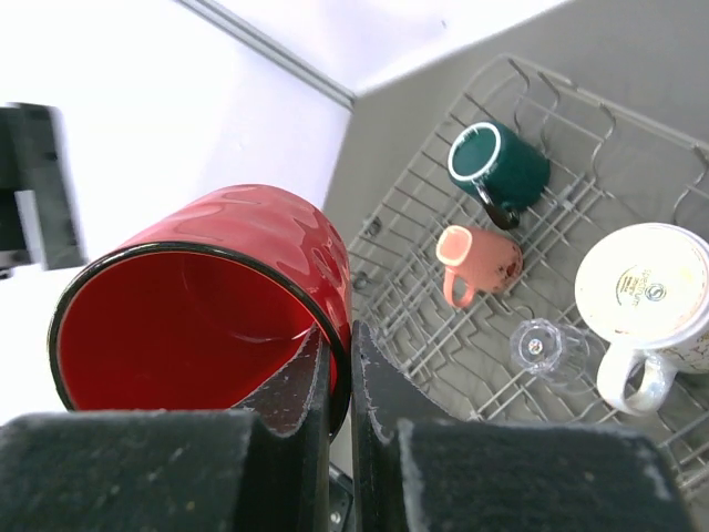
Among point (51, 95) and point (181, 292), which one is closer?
point (181, 292)

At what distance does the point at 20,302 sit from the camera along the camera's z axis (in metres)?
0.701

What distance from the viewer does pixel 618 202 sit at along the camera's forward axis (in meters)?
0.439

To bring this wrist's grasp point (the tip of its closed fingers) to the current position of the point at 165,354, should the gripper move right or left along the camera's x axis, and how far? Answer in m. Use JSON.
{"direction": "left", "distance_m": 0.069}

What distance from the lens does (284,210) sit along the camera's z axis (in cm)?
15.8

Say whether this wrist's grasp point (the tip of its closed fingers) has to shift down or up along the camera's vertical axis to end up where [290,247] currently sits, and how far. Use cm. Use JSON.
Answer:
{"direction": "up", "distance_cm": 2.7}

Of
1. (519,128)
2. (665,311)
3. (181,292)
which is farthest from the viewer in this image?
(519,128)

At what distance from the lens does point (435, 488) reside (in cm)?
3.1

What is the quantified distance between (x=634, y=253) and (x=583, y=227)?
7.09 inches

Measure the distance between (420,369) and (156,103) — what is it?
2.188ft

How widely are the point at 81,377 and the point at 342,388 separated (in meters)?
0.093

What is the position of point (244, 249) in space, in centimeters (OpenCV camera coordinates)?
(-2.9, -0.5, 11.5)

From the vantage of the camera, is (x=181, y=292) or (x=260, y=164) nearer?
(x=181, y=292)

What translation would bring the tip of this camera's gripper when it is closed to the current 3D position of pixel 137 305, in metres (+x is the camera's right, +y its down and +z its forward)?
(-0.075, -0.007, 0.009)

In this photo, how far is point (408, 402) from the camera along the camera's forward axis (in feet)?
0.262

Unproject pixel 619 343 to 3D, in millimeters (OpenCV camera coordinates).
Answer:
(175, 48, 284)

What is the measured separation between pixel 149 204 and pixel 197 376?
72.3 cm

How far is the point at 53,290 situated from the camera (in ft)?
2.380

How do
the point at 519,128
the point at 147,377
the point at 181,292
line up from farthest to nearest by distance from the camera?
1. the point at 519,128
2. the point at 181,292
3. the point at 147,377

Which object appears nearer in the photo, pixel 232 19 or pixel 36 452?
pixel 36 452

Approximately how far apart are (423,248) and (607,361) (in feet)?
1.198

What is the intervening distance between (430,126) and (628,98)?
0.319m

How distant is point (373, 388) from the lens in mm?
88

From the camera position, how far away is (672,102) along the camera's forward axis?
42.8 centimetres

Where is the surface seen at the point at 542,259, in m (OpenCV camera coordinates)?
(0.211, -0.011, 0.486)

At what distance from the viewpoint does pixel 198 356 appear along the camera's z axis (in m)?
0.179

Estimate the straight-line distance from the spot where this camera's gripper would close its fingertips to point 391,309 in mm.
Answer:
518
